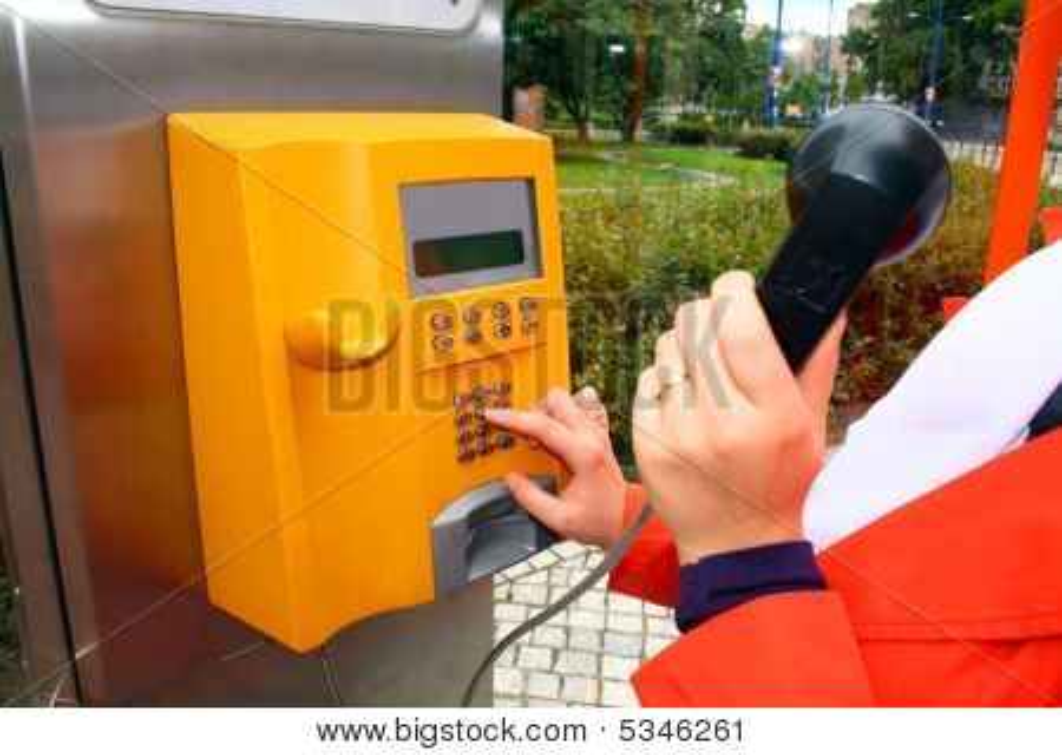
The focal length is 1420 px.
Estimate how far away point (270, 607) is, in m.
1.119
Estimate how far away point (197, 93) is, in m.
1.088
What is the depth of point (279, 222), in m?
1.045
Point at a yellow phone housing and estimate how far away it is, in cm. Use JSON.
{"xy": [343, 355], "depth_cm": 103.5}
